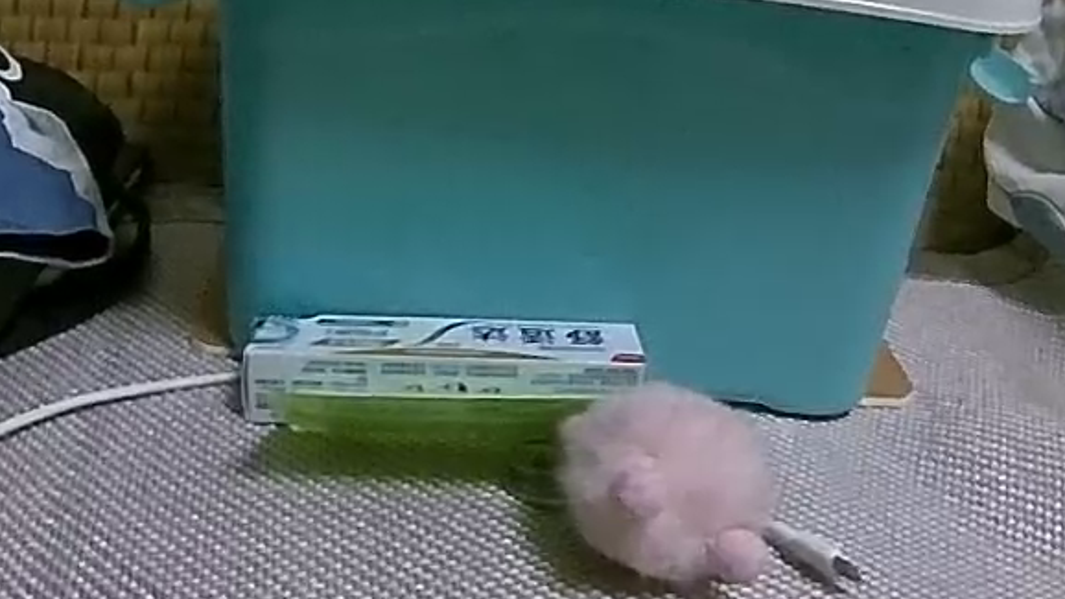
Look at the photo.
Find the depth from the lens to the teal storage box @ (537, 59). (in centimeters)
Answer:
39.3 centimeters
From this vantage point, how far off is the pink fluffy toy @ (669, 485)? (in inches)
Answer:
13.1 inches
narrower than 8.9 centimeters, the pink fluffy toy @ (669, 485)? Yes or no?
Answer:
Yes
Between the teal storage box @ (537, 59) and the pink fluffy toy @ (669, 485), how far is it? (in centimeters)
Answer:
13.4 centimeters
